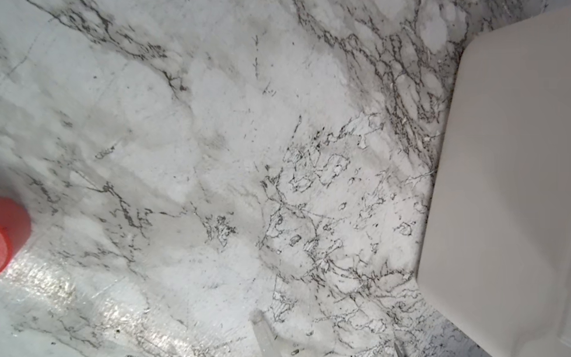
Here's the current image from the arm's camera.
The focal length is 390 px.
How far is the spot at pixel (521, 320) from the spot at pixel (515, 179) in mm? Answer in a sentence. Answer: I get 73 millimetres.
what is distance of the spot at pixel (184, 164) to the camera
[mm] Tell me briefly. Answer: Close to 231 millimetres.
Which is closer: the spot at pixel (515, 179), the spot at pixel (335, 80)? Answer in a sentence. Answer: The spot at pixel (515, 179) is in front.
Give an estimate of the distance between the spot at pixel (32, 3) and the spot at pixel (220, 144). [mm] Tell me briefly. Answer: Best guess: 109 millimetres.
